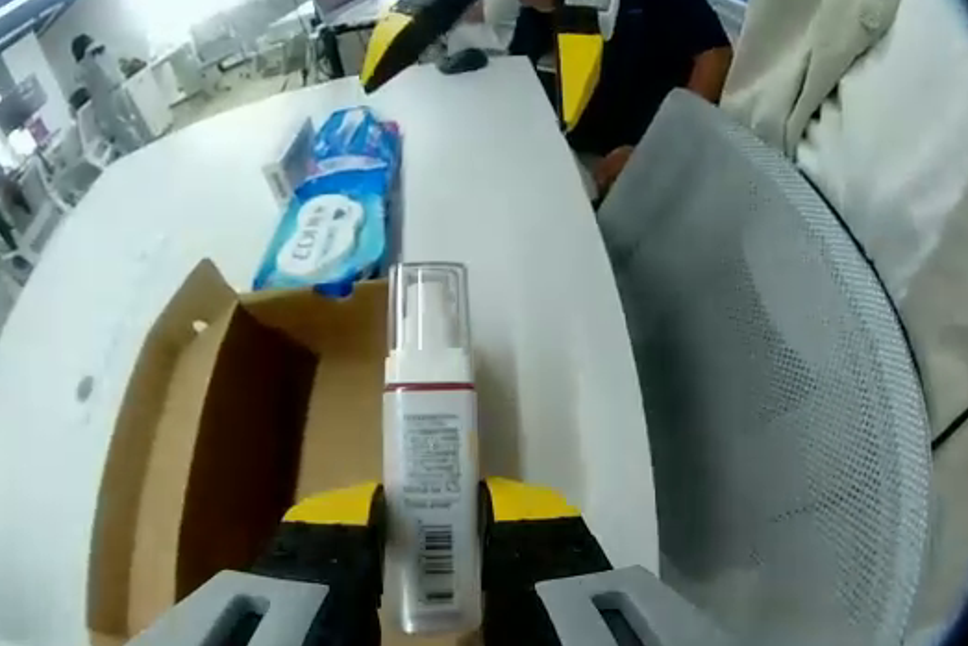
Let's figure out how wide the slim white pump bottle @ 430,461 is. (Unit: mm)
around 27 millimeters
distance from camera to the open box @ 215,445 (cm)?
around 20.4 centimeters
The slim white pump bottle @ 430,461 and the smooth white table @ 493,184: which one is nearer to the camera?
the slim white pump bottle
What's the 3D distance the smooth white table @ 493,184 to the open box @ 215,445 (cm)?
around 36.5 centimeters
